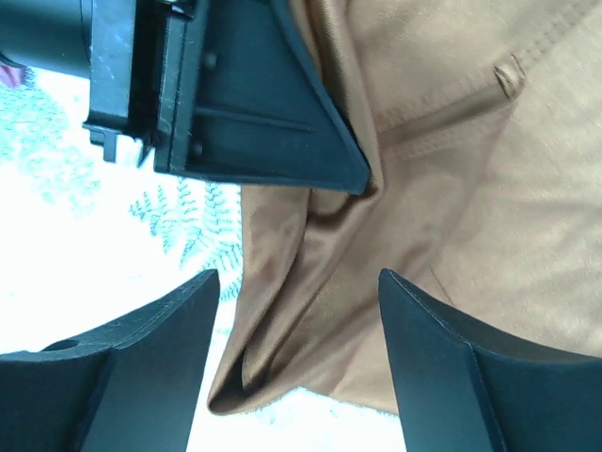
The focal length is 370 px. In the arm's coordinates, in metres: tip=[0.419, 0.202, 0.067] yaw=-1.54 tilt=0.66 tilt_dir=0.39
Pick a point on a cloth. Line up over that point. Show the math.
Cloth: at (468, 99)
Spot straight below the gripper: (322, 245)
Error right in the image ≈ 0.063 m
Error up in the image ≈ 0.070 m
Image right, in the arm's axes = (cos(yaw), sin(yaw)) = (cos(-1.54), sin(-1.54)) = (0.031, -1.000)
Image up, in the arm's axes = (-sin(yaw), cos(yaw)) = (1.000, 0.031)
Move = error right × image right + error up × image up = 0.063 × (0.031, -1.000) + 0.070 × (1.000, 0.031) = (0.072, -0.061) m
New position = tip + move = (0.419, 0.202) + (0.072, -0.061) = (0.491, 0.141) m
Length of the move = √(0.072² + (-0.061)²) = 0.094 m
Lined up to begin with (within 0.02 m)? 0.094 ≥ 0.02, so no
